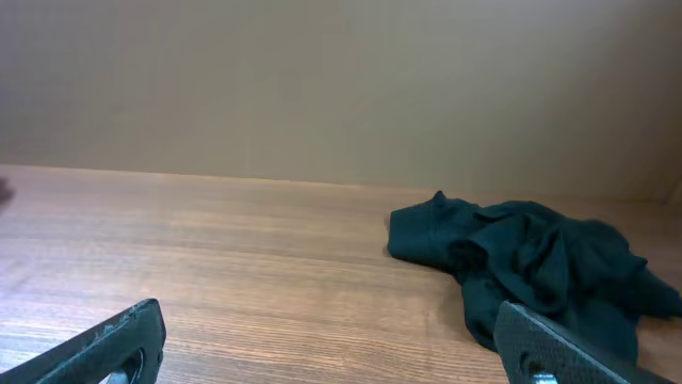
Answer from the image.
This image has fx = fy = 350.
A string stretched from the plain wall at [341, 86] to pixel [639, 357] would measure forty-eight centimetres.
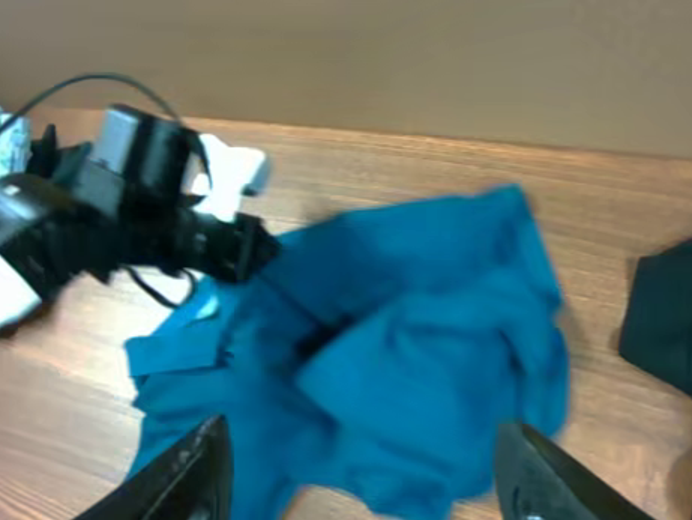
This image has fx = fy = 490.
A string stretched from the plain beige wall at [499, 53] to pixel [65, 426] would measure sixty centimetres.
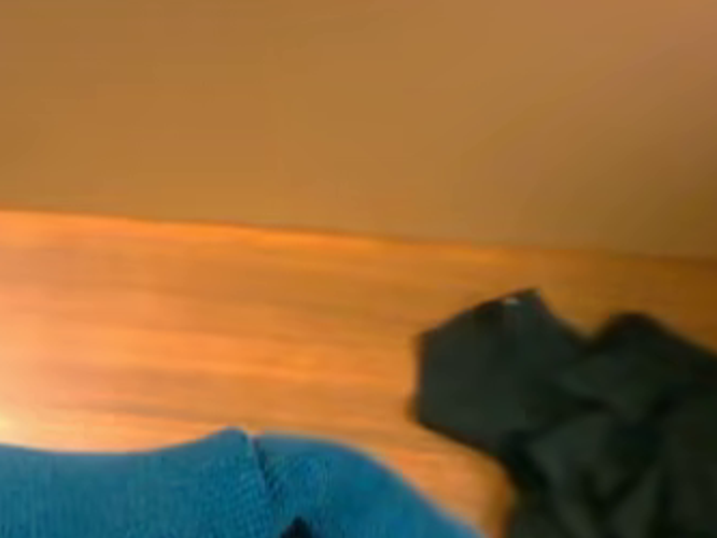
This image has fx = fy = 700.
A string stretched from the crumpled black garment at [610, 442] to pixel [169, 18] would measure forty-eight centimetres.
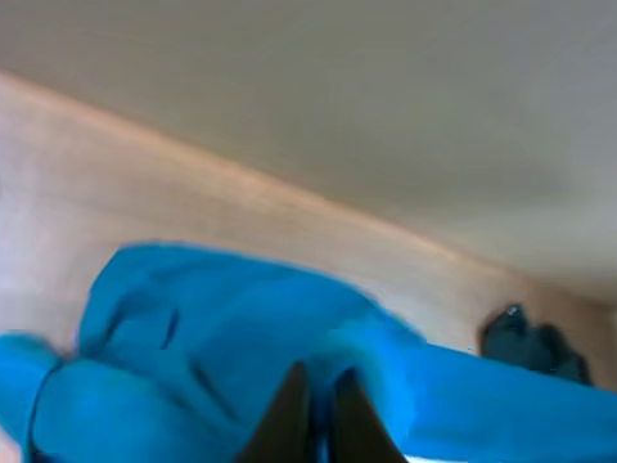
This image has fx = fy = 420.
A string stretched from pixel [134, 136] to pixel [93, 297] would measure seventeen centimetres.
